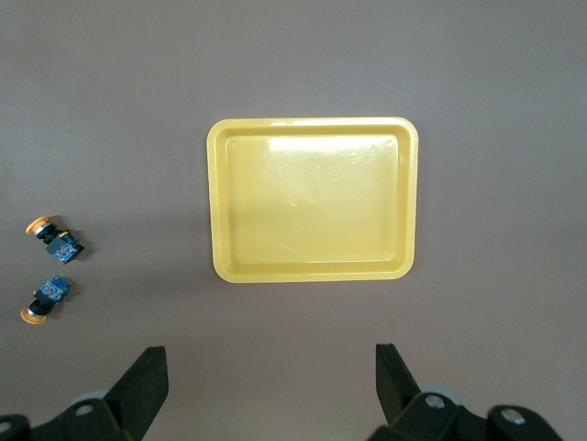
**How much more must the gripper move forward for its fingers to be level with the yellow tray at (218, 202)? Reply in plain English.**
The axial distance from the jaws to the yellow tray at (218, 202) is 41 centimetres.

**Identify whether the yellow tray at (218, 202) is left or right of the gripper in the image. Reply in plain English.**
For alignment with the yellow tray at (218, 202), the direction of travel is left.

